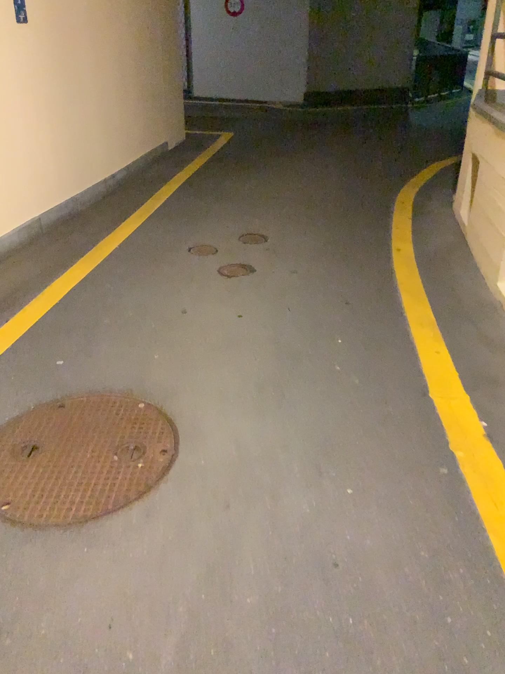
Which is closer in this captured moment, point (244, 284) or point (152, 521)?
point (152, 521)

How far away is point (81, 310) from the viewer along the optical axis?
3.24m

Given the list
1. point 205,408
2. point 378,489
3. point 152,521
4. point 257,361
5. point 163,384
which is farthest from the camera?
point 257,361

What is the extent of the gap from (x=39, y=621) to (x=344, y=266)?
2.87 m

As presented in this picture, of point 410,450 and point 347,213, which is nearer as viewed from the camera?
point 410,450

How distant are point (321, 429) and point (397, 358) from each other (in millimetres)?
691

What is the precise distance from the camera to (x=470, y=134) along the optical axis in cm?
418

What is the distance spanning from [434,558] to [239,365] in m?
1.28

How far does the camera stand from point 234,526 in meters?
1.82

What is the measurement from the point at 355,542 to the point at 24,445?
1.32 meters

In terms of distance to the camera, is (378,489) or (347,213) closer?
(378,489)

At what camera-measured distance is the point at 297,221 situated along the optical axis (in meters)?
4.66

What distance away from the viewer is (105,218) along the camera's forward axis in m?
4.69

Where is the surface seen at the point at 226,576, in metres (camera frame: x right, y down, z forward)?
(-0.07, 0.73, 1.65)

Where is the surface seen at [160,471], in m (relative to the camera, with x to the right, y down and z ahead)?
(-0.34, 0.52, 2.06)

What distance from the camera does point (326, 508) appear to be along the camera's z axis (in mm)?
1885

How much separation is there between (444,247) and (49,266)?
9.29ft

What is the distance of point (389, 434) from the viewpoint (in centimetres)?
223

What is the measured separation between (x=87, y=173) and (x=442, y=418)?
391cm

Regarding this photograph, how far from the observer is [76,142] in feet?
15.6

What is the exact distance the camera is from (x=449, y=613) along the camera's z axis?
60.6 inches

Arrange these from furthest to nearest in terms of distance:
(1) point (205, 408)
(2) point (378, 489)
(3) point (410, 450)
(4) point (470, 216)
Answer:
(4) point (470, 216), (1) point (205, 408), (3) point (410, 450), (2) point (378, 489)

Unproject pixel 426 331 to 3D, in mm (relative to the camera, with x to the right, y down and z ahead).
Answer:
(826, 10, 2641)
